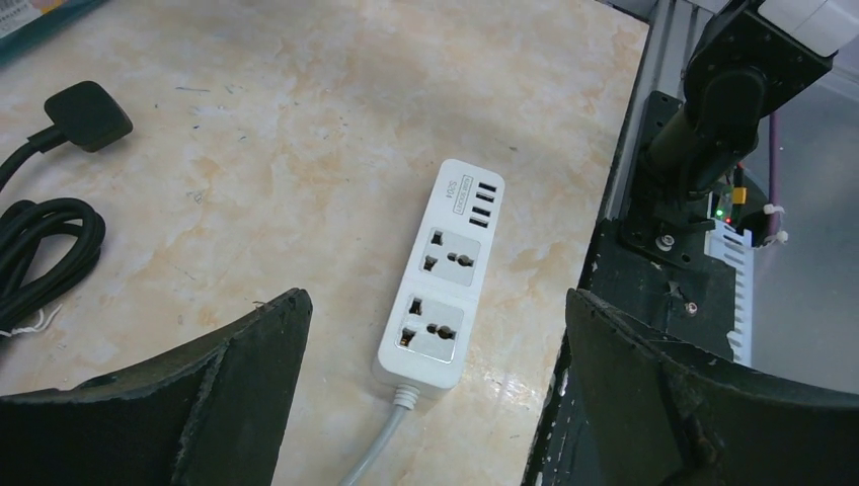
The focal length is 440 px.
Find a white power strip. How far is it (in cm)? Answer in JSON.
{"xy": [418, 361], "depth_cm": 24.1}
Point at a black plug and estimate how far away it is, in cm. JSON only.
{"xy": [90, 120], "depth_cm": 26.9}
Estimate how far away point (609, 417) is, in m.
0.112
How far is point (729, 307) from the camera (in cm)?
33.0
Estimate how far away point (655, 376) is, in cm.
8.9
